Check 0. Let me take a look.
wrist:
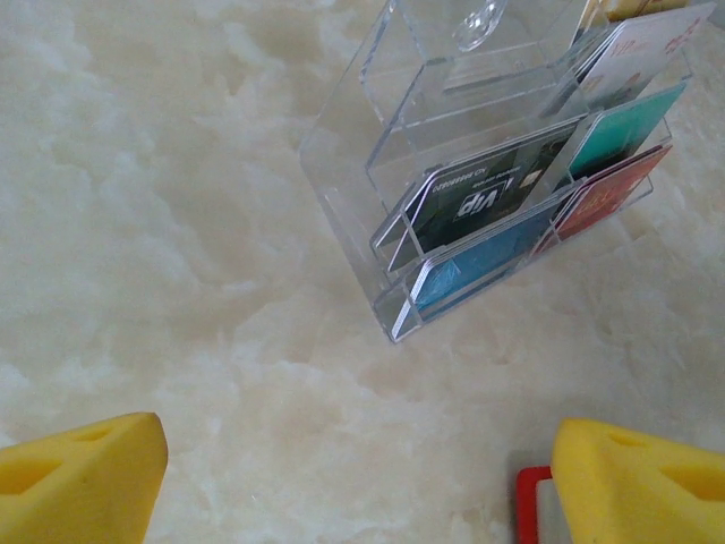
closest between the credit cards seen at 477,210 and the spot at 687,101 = the credit cards seen at 477,210
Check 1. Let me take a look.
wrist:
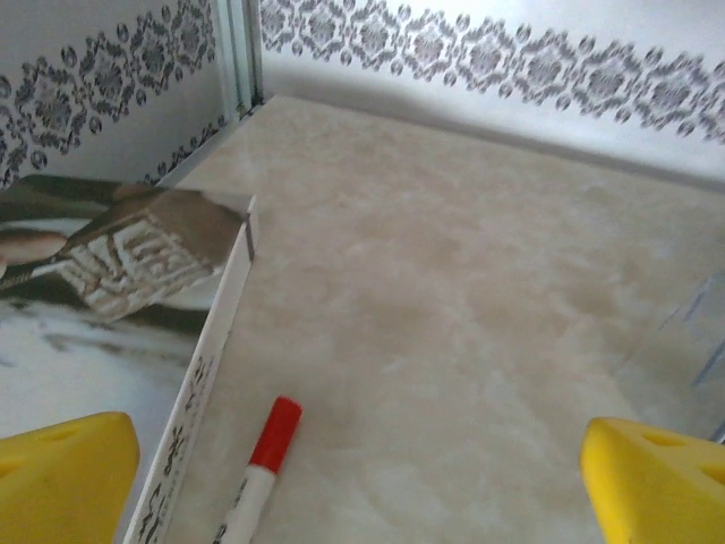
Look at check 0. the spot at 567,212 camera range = 22 cm
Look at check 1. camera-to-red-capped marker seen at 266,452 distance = 22 cm
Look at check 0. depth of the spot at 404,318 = 20 cm
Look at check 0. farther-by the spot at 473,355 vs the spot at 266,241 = 3 cm
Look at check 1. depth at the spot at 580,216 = 40 cm
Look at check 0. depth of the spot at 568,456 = 9 cm
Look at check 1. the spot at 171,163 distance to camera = 47 cm
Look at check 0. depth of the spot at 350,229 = 21 cm
